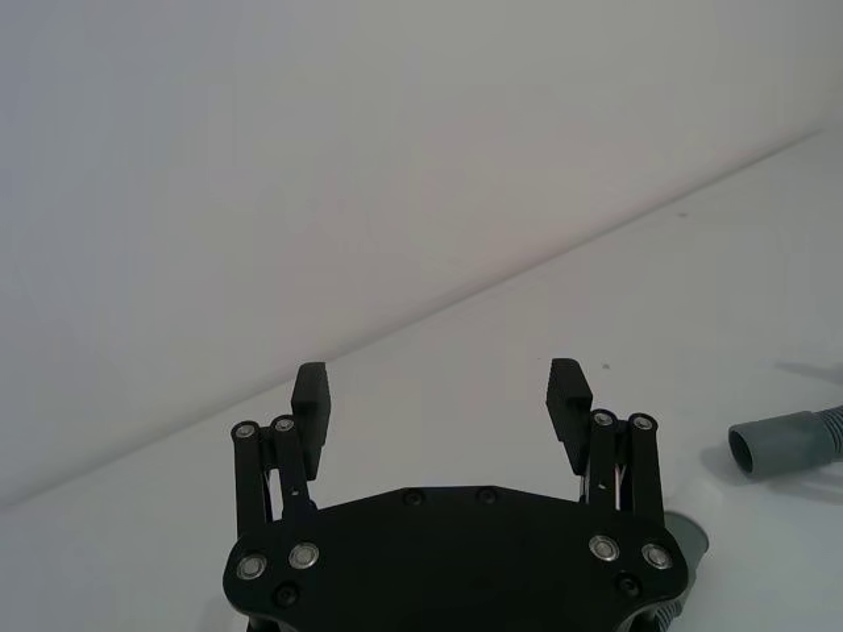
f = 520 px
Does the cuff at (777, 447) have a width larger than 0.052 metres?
no
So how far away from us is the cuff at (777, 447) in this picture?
249 millimetres
